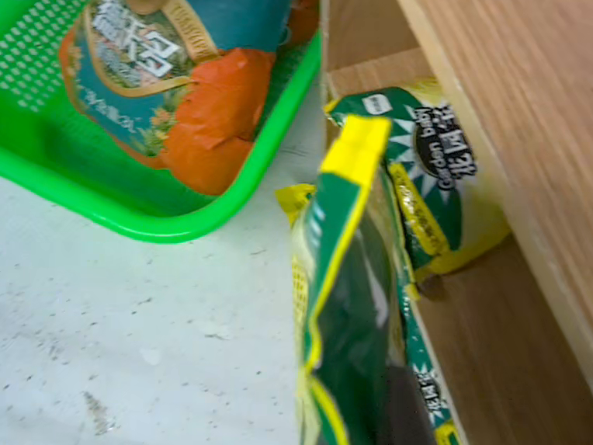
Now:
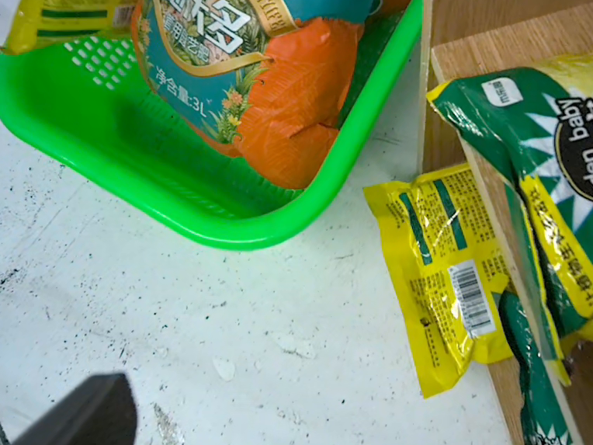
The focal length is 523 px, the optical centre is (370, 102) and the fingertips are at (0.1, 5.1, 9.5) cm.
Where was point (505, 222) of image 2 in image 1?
[376, 194]
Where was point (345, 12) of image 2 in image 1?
[259, 43]
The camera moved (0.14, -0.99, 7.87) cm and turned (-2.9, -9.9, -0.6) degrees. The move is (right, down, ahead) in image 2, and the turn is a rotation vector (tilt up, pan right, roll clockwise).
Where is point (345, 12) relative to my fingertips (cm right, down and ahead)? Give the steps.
Same point in image 1: (259, 43)
Lens distortion: small
Without the rotation = (259, 43) rotated by (2.9, 9.9, 0.6) degrees = (351, 17)
Parallax in x = 351 - 345 = 6 px, too small to triangulate
Estimated depth: about 33.7 cm
Right of the camera: about -1.6 cm
Down from the camera: about -5.4 cm
Offset = (right, down, depth) - fingertips = (-1.6, -5.4, 33.7) - (0.1, 5.1, 9.5) = (-1.7, -10.5, 24.2) cm
Between the fingers? no
